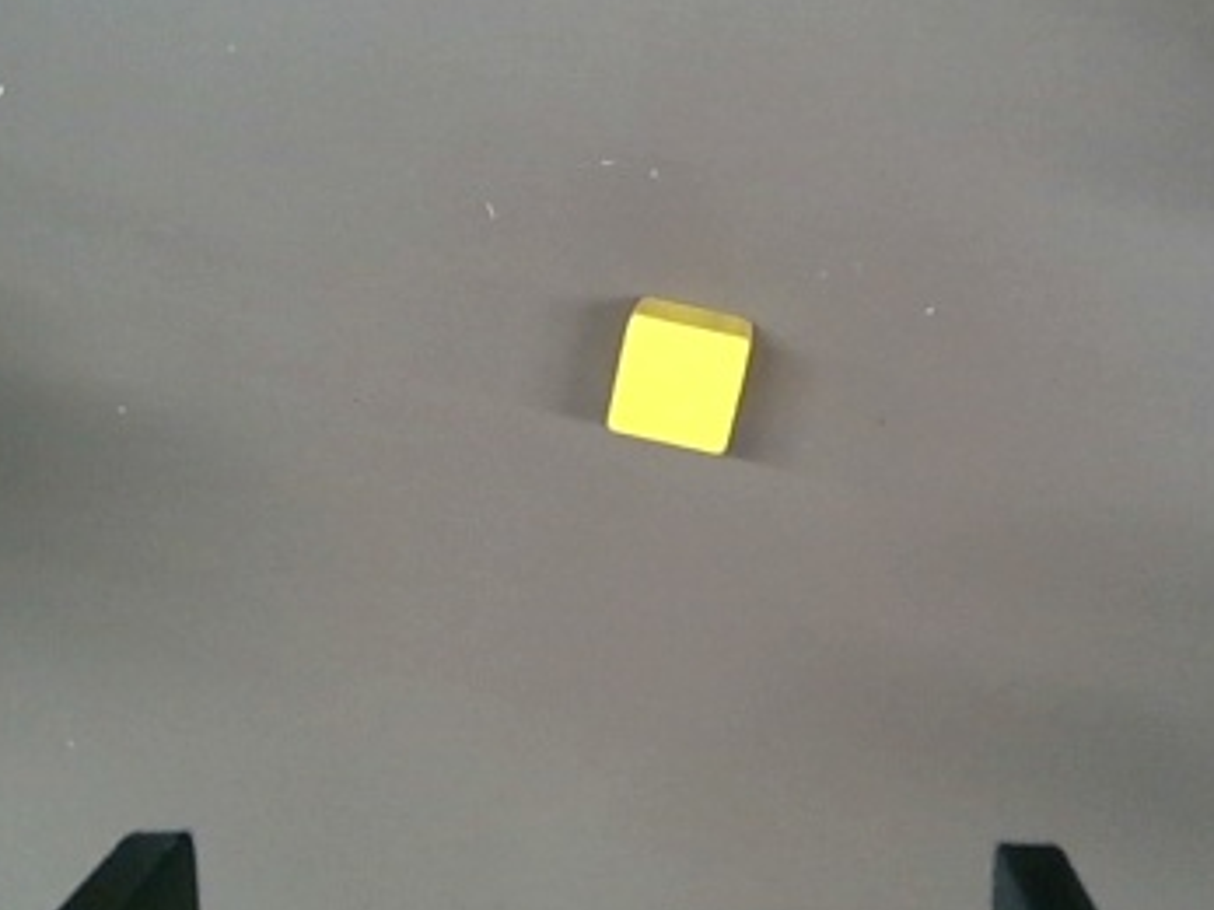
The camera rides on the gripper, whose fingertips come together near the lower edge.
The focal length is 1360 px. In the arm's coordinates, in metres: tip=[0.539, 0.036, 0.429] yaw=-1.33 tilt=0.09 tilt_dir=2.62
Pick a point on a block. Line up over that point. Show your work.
Block: at (683, 358)
Going straight down, the gripper lands at: (722, 357)
Gap right in the picture ≈ -0.016 m
Gap up in the picture ≈ 0.000 m
Picture right, in the arm's axes = (cos(yaw), sin(yaw)) = (cos(-1.33), sin(-1.33)) = (0.238, -0.971)
Picture up, in the arm's axes = (-sin(yaw), cos(yaw)) = (0.971, 0.238)
Move = gap right × picture right + gap up × picture up = -0.016 × (0.238, -0.971) + 0.000 × (0.971, 0.238) = (-0.004, 0.016) m
Goal = tip + move = (0.539, 0.036) + (-0.004, 0.016) = (0.535, 0.052) m
Distance to move = √((-0.004)² + 0.016²) = 0.016 m
Lined up already (within 0.02 m)? 0.016 < 0.02, so yes
